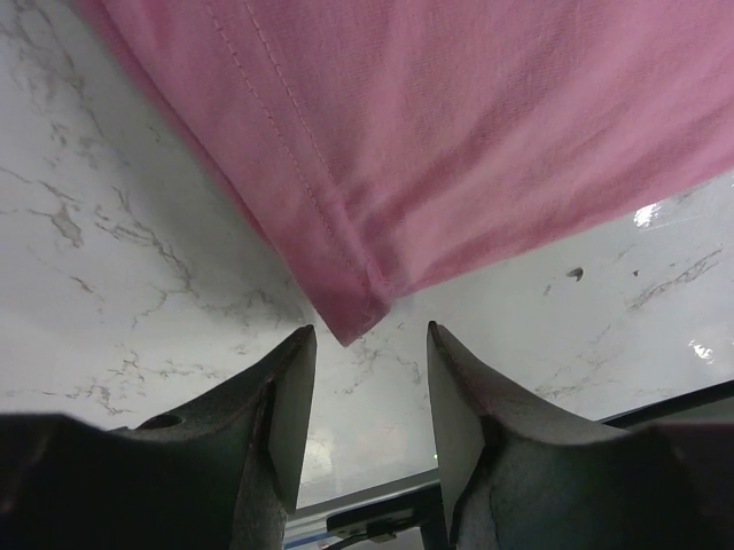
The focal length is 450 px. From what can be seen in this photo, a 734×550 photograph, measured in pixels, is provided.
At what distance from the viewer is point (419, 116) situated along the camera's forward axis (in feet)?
0.332

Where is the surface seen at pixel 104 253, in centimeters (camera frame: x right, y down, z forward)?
(-7.0, -0.6, 11.6)

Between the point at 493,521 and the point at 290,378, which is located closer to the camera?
the point at 493,521

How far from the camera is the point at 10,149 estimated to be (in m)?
0.091

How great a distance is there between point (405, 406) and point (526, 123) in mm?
156

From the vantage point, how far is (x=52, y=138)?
0.091m

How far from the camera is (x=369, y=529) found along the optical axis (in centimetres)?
38.0

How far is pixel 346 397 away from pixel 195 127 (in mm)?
143

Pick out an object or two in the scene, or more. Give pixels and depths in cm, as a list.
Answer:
- pink shirt (482, 138): 10.7 cm

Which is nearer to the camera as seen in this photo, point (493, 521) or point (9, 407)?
point (493, 521)

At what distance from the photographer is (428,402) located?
0.739ft

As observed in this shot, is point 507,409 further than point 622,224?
No

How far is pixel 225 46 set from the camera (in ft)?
0.269

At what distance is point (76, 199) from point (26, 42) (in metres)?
0.035

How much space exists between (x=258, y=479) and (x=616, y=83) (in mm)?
113

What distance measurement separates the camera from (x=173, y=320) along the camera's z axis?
0.465ft

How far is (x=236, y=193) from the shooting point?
0.354 feet

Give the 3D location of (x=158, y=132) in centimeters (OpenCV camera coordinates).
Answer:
(-4.5, -3.1, 9.4)
